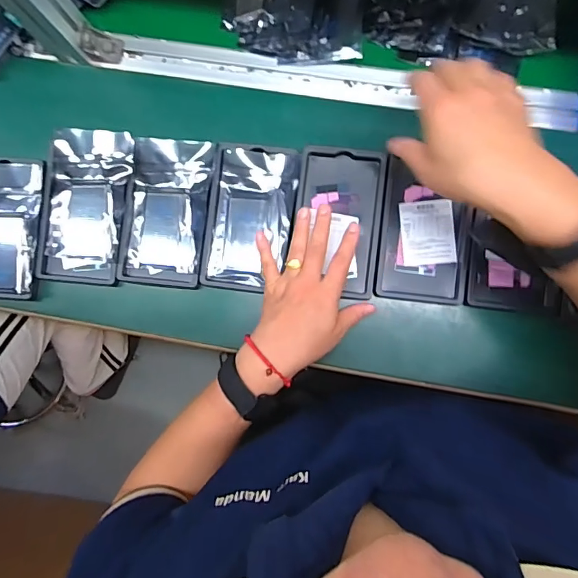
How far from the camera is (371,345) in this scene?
475mm

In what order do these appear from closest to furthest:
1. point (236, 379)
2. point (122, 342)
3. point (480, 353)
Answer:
point (236, 379), point (480, 353), point (122, 342)

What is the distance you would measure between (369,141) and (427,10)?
0.141 metres

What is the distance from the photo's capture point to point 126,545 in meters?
0.302

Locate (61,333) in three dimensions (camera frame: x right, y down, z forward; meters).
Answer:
(-0.489, 0.095, 0.949)

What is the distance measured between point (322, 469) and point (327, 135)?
381mm

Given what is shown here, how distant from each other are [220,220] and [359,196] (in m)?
0.156

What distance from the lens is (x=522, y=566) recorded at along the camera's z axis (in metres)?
0.201

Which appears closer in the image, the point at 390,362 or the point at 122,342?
the point at 390,362

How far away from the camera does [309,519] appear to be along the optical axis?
0.247m

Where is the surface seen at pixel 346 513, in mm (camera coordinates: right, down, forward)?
(34, 132, 260)

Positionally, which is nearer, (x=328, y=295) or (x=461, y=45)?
(x=328, y=295)

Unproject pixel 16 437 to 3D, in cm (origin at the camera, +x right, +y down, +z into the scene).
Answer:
(-72.7, 39.7, 117.9)

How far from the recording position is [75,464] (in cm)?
122.2

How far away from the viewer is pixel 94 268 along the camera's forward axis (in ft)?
1.657

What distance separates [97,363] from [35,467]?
0.384 meters

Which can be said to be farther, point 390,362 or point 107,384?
point 107,384

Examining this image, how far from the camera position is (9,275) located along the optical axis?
0.502 meters

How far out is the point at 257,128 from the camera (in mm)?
549

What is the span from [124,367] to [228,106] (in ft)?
2.771

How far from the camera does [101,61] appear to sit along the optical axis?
512 millimetres

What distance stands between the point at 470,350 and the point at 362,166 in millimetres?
230

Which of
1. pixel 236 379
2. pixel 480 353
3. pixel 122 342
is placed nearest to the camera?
pixel 236 379
